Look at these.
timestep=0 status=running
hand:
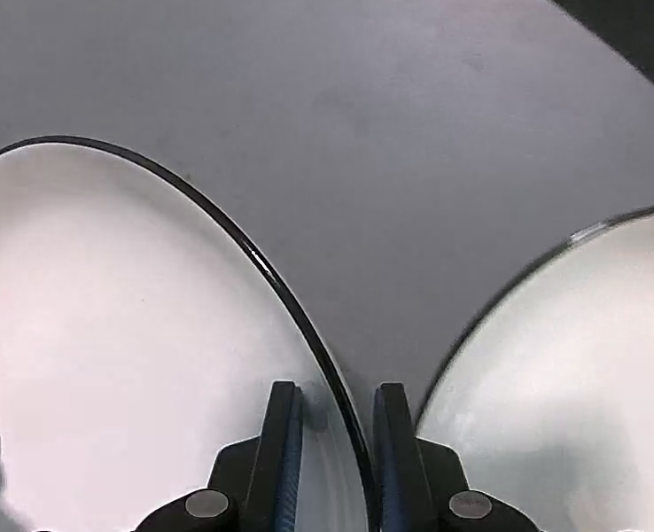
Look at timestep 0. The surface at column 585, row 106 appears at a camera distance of 6 inches.
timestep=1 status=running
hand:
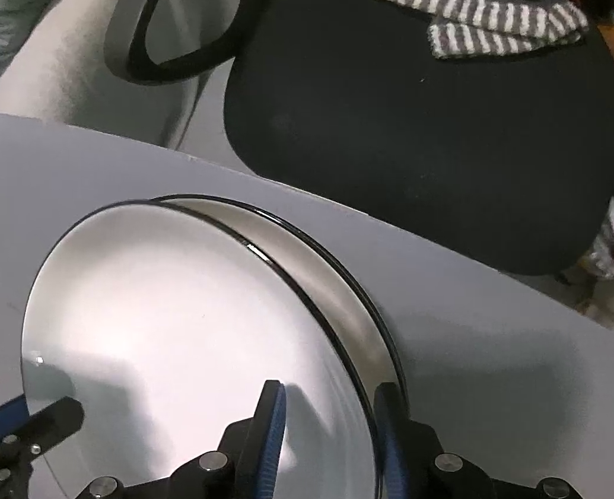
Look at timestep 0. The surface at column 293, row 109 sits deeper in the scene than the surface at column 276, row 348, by 2 inches.
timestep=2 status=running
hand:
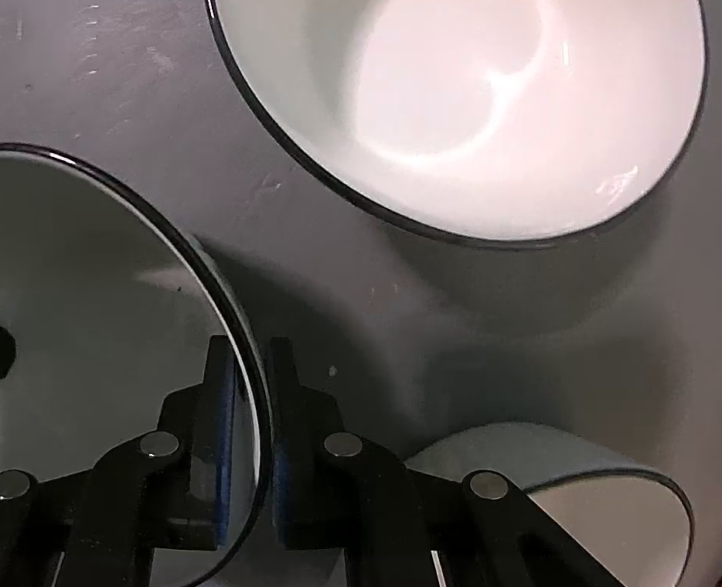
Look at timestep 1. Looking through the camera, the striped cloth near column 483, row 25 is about 12 inches away.
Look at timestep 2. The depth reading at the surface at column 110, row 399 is 5 inches.
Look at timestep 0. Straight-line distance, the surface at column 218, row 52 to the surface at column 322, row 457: 6 inches.
